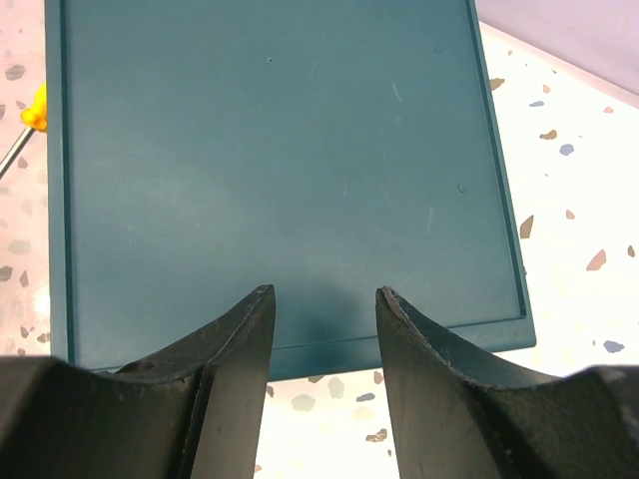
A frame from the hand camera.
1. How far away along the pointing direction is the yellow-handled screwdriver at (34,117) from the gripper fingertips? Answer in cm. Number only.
14.4
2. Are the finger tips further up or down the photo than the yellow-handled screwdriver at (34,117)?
down
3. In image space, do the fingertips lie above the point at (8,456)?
yes
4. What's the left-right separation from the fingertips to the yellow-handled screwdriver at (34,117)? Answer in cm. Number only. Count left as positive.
19.0
